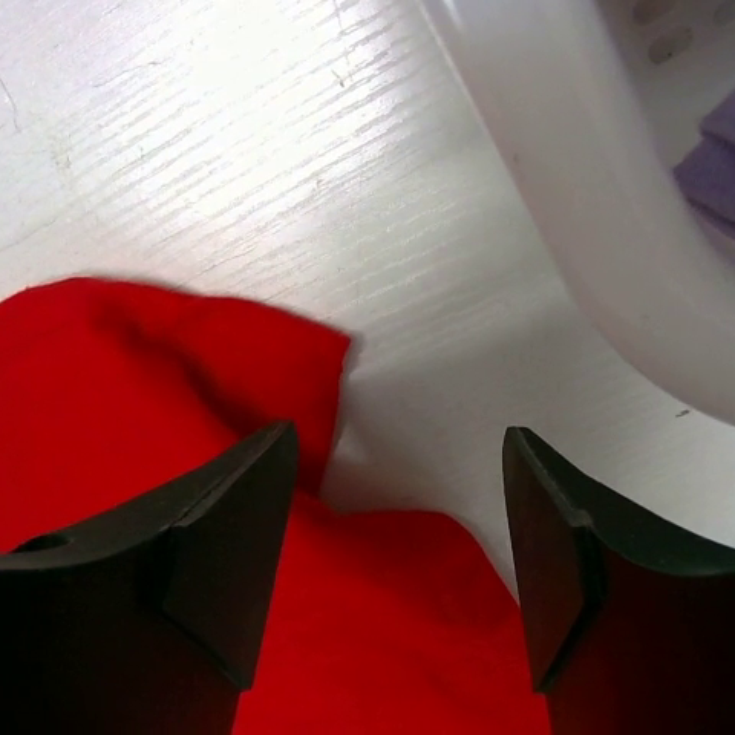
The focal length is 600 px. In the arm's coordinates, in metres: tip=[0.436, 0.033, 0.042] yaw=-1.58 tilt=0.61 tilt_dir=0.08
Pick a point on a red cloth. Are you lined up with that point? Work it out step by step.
Red cloth: at (88, 391)
Going straight down, the gripper lands at: (408, 404)
Gap right in the picture ≈ -0.095 m
Gap up in the picture ≈ 0.003 m
Picture right, in the arm's axes = (cos(yaw), sin(yaw)) = (cos(-1.58), sin(-1.58)) = (-0.009, -1.000)
Picture up, in the arm's axes = (-sin(yaw), cos(yaw)) = (1.000, -0.009)
Move = gap right · picture right + gap up · picture up = -0.095 · (-0.009, -1.000) + 0.003 · (1.000, -0.009) = (0.004, 0.095) m
New position = tip + move = (0.436, 0.033) + (0.004, 0.095) = (0.440, 0.128) m
Distance to move = √(0.004² + 0.095²) = 0.095 m
Lined up (within 0.02 m)? 0.095 ≥ 0.02, so no
